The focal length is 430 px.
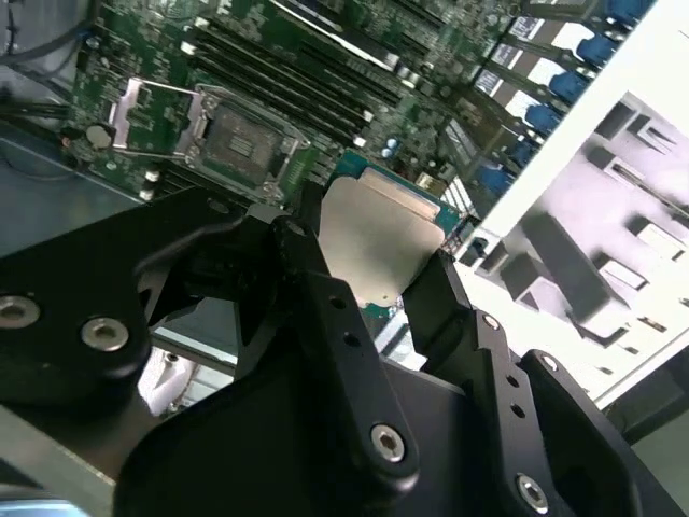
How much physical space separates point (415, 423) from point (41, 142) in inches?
17.62

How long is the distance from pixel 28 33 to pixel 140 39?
0.098 meters

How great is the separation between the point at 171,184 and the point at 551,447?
37.4cm

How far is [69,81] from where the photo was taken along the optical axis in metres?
0.362

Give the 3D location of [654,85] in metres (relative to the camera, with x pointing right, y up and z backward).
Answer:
(0.255, 0.140, -0.345)

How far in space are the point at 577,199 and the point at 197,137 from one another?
351mm

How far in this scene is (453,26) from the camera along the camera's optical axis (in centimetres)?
31.7

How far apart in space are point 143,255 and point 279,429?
0.132 feet

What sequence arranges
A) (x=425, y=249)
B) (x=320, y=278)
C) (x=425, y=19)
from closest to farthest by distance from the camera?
(x=320, y=278) < (x=425, y=249) < (x=425, y=19)

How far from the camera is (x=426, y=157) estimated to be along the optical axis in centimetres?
37.0

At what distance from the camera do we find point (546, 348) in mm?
502

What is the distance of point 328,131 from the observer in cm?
36.1

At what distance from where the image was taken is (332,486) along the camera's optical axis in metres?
0.061

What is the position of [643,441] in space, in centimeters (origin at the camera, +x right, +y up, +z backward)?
(129.8, -79.8, -182.0)

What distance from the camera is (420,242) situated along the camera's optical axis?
14.2 centimetres

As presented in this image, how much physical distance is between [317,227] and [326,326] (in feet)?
0.167

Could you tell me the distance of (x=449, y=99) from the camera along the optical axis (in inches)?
13.57

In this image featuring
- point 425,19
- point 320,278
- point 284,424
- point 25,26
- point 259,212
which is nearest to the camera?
point 284,424

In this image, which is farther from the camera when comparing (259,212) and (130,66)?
(130,66)

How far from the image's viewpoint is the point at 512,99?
34.9cm

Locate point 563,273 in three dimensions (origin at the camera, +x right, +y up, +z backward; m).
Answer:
(0.182, -0.014, -0.349)

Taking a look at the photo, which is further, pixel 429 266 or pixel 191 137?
pixel 191 137

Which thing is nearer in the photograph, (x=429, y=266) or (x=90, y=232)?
(x=90, y=232)
